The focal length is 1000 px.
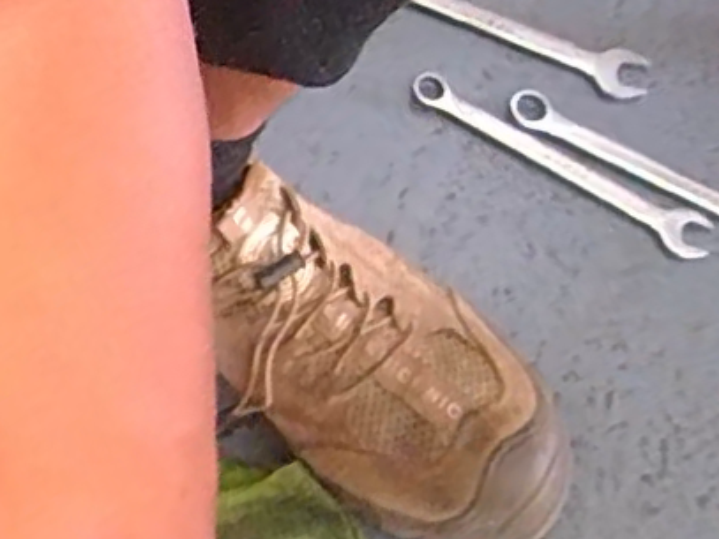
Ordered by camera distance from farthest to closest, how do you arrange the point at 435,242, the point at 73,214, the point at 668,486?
1. the point at 435,242
2. the point at 668,486
3. the point at 73,214

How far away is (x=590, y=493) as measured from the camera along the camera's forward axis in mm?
496

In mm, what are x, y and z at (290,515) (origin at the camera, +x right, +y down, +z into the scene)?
(-32, 110, 454)

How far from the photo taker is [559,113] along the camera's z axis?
1.914ft

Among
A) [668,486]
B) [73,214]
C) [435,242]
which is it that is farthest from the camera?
[435,242]

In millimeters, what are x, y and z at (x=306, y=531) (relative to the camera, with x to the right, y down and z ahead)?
(-25, 116, 452)

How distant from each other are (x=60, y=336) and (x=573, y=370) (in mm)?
344

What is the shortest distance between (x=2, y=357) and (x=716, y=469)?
37.7 cm

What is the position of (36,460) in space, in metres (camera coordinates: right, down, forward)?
(-0.078, 0.046, 0.235)

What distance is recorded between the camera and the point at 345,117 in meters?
0.577

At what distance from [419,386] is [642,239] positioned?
0.601 feet

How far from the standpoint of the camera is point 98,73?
208mm

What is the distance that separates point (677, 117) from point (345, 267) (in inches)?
9.44

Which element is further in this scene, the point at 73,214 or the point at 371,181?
the point at 371,181

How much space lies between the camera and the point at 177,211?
229 millimetres

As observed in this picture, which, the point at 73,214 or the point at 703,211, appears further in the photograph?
the point at 703,211

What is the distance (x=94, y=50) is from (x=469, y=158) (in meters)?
0.384

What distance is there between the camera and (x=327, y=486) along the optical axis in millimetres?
470

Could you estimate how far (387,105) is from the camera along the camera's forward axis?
22.80 inches

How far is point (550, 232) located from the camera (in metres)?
0.555

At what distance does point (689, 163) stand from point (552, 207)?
8.0 cm

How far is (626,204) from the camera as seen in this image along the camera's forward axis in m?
0.566

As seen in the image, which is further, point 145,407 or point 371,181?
point 371,181
